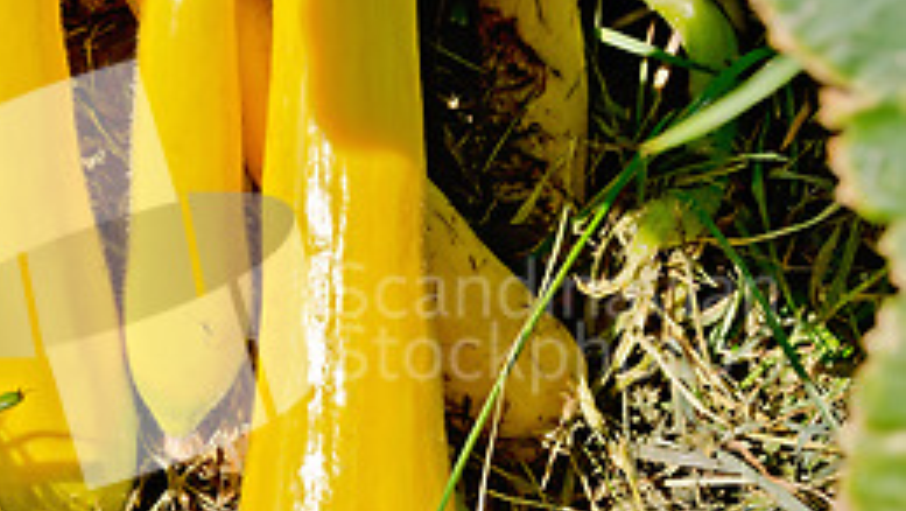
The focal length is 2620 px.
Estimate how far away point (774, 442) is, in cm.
69.1
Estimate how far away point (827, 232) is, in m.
0.701
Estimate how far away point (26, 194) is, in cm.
64.4
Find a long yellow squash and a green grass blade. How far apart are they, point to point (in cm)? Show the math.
Long yellow squash: at (348, 302), depth ≈ 62.2 cm
Green grass blade: at (725, 106), depth ≈ 60.5 cm
Offset across the image ≈ 9.8 cm
Depth offset = 62.2 - 60.5 = 1.7 cm
Total distance = sqrt(offset across the image^2 + depth offset^2) = sqrt(9.8^2 + 1.7^2) = 9.9 cm
